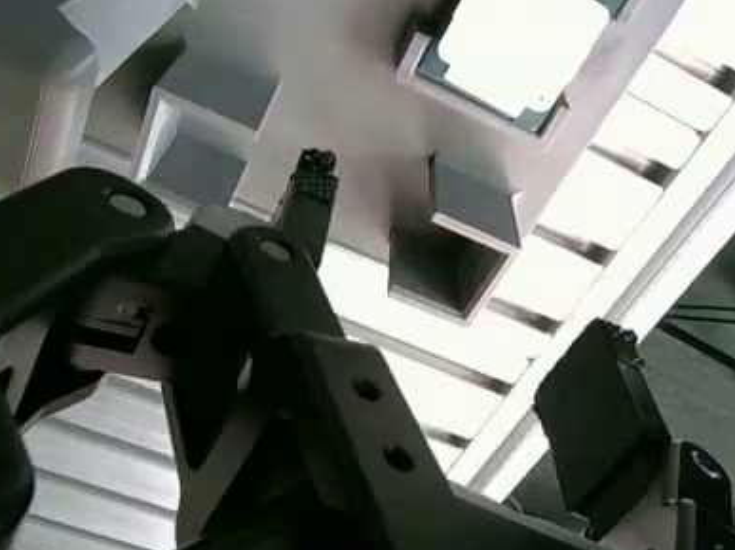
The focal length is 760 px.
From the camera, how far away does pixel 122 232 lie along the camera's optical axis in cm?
10.0

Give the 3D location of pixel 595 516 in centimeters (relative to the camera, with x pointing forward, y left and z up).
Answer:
(12.3, -3.8, -4.1)

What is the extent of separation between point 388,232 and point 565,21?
0.103m

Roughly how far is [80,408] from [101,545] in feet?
0.348

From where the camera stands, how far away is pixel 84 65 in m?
0.129

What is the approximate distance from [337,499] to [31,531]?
1.341 feet

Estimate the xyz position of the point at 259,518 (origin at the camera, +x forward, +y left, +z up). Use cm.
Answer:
(7.4, 1.1, -2.4)

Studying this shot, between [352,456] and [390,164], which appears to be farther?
[390,164]

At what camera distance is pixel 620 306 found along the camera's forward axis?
1.047 feet

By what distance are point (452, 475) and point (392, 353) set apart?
0.083 m

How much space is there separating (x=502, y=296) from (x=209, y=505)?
233mm

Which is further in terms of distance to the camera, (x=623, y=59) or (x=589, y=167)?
(x=589, y=167)

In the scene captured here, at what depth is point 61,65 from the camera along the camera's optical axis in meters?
0.125

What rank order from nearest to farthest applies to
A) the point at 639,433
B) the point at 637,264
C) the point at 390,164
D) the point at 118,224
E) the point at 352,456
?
1. the point at 352,456
2. the point at 118,224
3. the point at 639,433
4. the point at 390,164
5. the point at 637,264

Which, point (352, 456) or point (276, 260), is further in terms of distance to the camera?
point (276, 260)

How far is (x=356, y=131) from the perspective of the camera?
27.4cm

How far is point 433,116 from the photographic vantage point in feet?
0.883

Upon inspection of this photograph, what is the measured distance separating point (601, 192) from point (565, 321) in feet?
0.206

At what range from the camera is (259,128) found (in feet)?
0.774

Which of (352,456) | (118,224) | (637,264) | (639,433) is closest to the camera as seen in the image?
(352,456)

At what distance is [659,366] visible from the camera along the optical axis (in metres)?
1.401

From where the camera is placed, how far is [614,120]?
272mm

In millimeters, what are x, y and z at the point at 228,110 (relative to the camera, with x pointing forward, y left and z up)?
(237, 42, 50)
